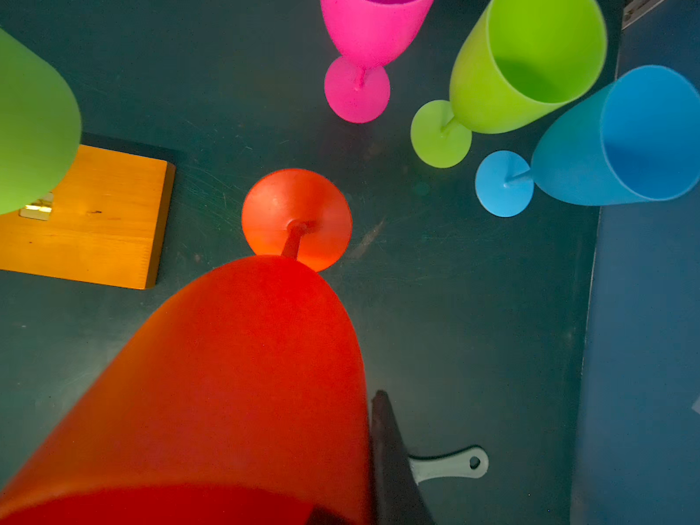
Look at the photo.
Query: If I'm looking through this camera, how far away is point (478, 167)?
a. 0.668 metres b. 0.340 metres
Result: b. 0.340 metres
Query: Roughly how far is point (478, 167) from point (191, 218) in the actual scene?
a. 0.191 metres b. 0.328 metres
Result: b. 0.328 metres
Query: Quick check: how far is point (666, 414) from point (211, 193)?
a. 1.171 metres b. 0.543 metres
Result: b. 0.543 metres
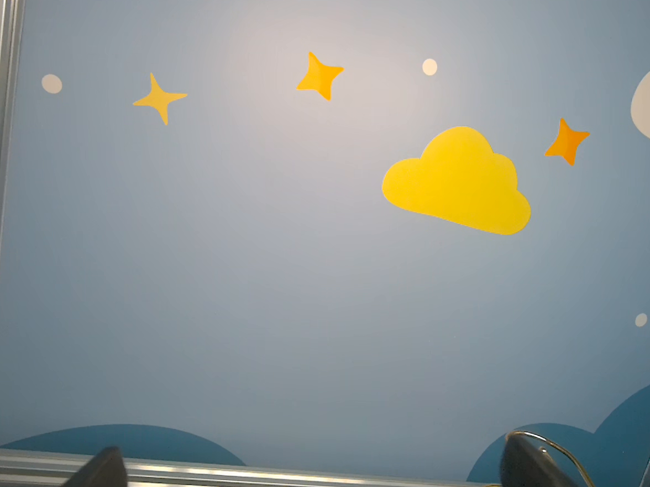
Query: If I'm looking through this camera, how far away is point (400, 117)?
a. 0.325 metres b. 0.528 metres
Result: b. 0.528 metres
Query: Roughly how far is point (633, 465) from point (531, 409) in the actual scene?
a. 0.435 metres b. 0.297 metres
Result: b. 0.297 metres
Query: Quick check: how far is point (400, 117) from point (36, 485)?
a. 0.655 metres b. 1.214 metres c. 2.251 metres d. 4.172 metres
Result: a. 0.655 metres
